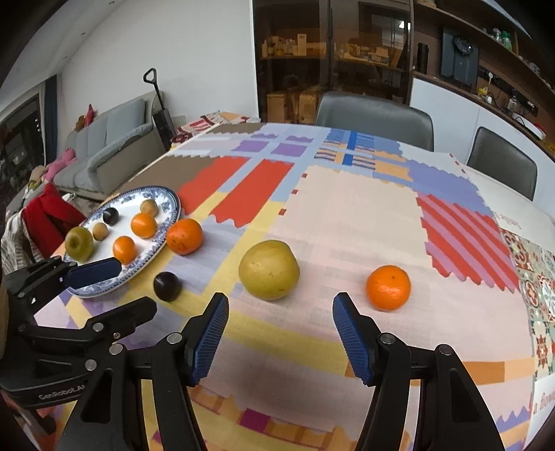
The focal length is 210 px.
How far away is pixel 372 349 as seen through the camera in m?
0.069

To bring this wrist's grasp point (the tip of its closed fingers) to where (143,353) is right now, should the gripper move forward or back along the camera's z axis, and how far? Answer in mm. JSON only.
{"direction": "back", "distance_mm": 64}

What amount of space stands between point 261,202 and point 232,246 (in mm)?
83

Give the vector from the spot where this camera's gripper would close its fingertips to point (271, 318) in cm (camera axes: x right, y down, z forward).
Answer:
(-0.9, 2.9, 3.8)

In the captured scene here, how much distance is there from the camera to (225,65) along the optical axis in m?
1.166

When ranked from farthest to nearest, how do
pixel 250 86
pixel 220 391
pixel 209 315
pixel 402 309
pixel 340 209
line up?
pixel 250 86, pixel 340 209, pixel 402 309, pixel 220 391, pixel 209 315

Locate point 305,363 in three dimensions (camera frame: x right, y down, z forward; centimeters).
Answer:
(1.9, 9.3, 14.0)

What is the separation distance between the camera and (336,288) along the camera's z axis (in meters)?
0.185

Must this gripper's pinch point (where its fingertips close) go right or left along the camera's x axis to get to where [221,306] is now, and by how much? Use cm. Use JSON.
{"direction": "left", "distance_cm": 3.2}

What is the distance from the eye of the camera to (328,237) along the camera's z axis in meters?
0.230

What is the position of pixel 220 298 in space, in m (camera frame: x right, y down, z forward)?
(-0.032, 0.031, 0.108)

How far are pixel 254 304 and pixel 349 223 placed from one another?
145 millimetres

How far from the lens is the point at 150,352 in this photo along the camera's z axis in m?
0.067

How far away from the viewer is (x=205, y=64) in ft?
3.881

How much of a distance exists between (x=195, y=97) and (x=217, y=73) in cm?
32.0

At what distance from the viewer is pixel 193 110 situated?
1519mm

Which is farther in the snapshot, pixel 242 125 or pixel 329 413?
pixel 242 125

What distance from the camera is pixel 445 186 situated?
318 mm

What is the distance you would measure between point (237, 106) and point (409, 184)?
1.547 metres

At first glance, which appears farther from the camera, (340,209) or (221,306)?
(340,209)

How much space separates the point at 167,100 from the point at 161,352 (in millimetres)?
2206

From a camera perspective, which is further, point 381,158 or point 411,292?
point 381,158

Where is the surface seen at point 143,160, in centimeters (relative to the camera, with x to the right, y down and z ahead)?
(-128.5, -73.3, 160.3)

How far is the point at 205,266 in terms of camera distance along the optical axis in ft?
0.677

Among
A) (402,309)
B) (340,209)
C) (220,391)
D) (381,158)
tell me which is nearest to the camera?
(220,391)

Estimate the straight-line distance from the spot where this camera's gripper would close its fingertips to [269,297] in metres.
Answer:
0.036

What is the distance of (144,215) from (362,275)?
0.840 ft
